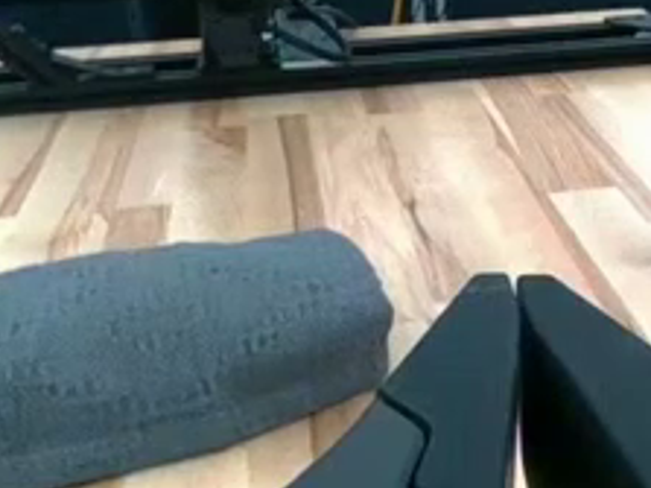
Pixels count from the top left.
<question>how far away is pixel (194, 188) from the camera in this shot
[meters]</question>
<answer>0.589 meters.</answer>
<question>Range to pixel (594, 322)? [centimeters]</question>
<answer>8.8 centimeters.</answer>
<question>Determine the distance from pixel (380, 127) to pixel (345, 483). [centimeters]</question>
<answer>60.9 centimeters.</answer>
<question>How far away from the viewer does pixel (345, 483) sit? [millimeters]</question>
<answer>63 millimeters.</answer>
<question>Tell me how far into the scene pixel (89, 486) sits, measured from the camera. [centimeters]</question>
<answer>35.8 centimeters.</answer>
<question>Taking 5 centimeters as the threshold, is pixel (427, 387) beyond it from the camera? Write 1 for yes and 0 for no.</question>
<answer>1</answer>
